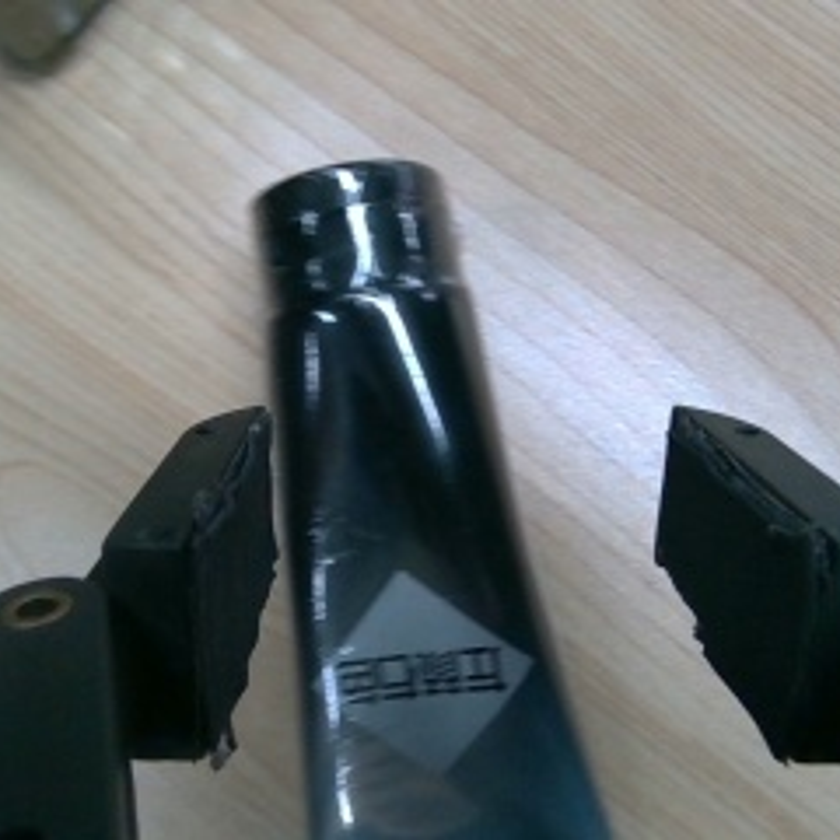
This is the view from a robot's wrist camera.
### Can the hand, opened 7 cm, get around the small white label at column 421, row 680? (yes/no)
Yes

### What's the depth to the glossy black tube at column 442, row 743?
Roughly 13.2 cm

